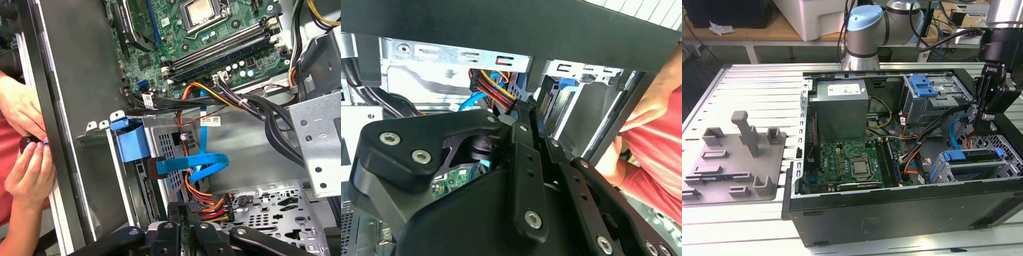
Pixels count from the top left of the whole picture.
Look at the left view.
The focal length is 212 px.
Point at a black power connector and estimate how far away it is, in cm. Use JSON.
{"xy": [229, 207], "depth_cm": 18.0}
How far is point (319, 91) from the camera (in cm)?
18.5
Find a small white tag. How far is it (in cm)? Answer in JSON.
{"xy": [211, 120], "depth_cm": 26.9}
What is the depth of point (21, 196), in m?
0.448
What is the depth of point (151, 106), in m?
0.274
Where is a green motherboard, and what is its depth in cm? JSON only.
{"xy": [213, 32], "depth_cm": 29.5}
